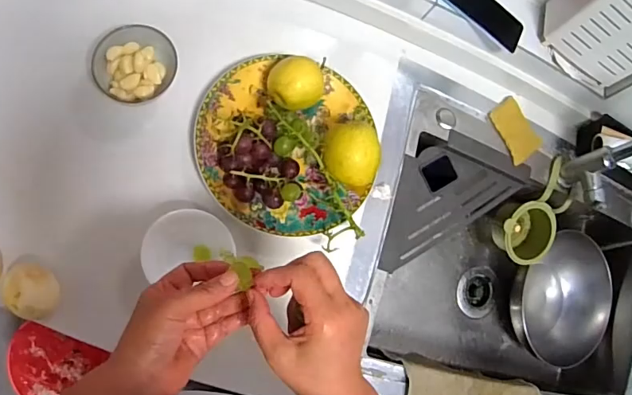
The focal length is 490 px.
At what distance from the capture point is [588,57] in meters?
0.720

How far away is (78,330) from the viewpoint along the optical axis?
21.50 inches

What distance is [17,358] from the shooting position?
3.389ft

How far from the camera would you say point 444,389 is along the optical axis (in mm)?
693

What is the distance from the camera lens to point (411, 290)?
0.968 m

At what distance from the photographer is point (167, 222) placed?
0.593m

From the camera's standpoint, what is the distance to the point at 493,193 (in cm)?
80.7

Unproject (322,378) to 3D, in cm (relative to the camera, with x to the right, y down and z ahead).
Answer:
(0.9, 14.6, 37.6)

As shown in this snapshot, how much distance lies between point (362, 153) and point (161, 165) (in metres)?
0.264

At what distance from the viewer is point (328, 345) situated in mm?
371

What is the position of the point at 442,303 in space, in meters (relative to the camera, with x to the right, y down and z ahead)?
(0.266, 0.221, 0.983)

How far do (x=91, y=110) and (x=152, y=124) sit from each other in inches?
3.49

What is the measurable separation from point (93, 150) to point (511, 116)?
69.3cm

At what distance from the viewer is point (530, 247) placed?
92.4 centimetres

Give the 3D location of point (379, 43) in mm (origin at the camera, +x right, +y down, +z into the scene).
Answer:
(109, -251, 777)
